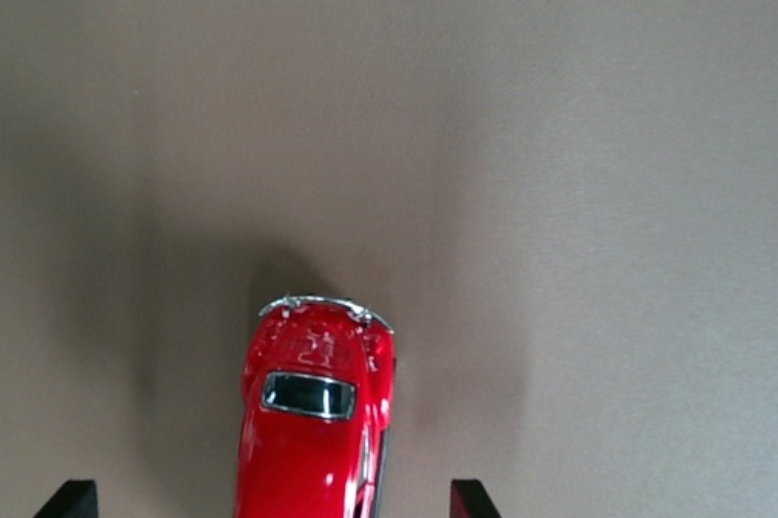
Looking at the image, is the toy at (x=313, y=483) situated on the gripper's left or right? right
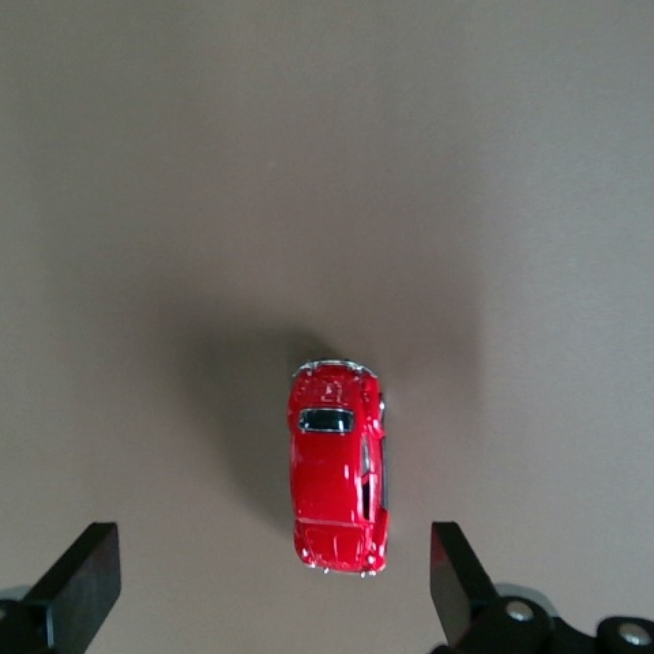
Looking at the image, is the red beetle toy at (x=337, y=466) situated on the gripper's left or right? right
